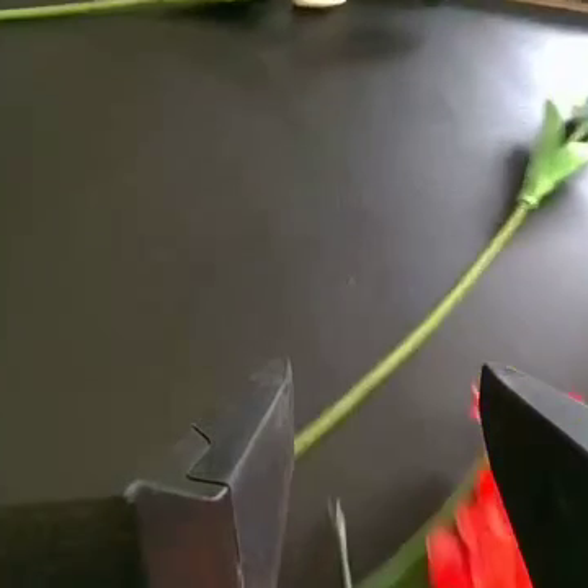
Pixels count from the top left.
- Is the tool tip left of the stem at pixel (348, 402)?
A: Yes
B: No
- B
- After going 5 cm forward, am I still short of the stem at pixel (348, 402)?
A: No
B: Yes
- B
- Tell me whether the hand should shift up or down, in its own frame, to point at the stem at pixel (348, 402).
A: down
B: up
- A
